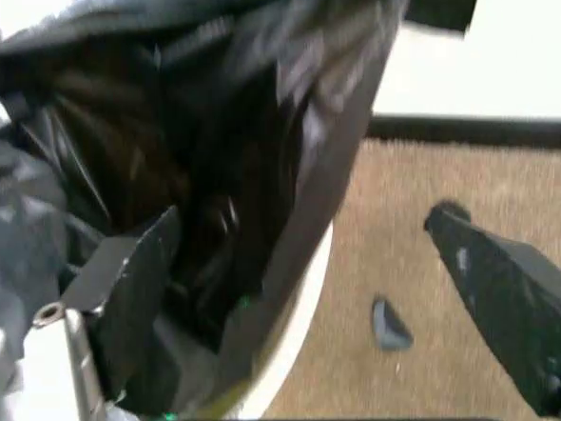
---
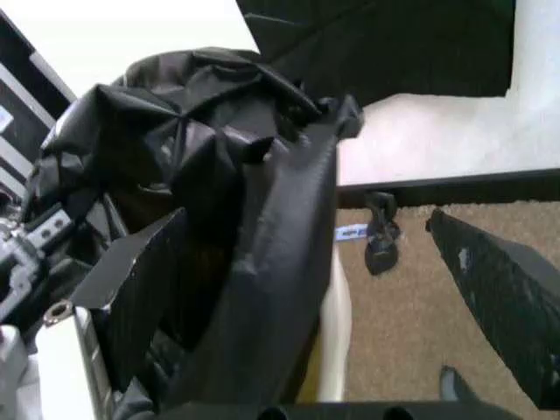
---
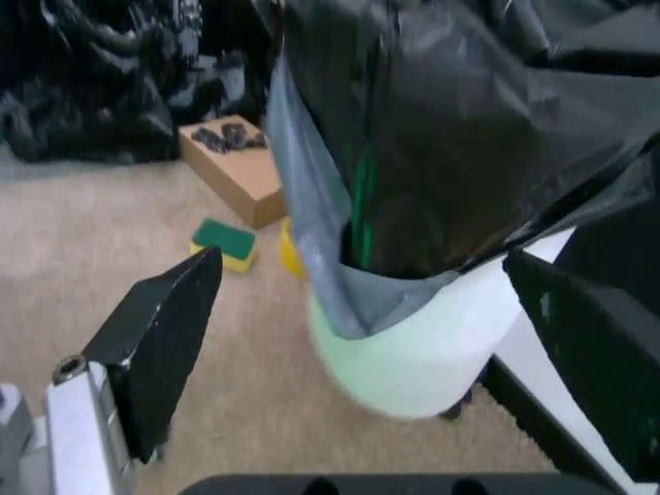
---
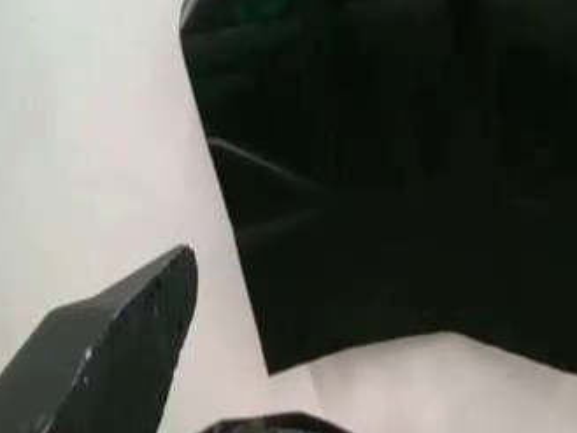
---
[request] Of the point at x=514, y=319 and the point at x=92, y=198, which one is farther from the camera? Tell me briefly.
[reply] The point at x=92, y=198, I'd say.
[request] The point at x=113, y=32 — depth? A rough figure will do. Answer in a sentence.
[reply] I'd say 0.51 m.
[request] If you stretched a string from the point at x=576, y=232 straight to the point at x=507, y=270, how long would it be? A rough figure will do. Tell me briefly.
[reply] Straight line: 0.06 m.
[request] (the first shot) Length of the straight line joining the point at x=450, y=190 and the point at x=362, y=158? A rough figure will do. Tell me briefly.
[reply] Somewhere around 0.15 m.
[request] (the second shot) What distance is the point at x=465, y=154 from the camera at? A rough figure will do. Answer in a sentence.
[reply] Its depth is about 0.47 m.
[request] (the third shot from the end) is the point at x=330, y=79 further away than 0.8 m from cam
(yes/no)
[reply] No.
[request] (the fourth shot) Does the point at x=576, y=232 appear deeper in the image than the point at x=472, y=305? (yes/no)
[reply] No.
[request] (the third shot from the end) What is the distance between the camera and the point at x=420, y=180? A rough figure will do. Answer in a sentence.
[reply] The point at x=420, y=180 sits about 0.53 m away.
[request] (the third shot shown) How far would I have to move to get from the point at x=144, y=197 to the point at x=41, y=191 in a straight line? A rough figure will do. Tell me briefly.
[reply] ~0.18 m
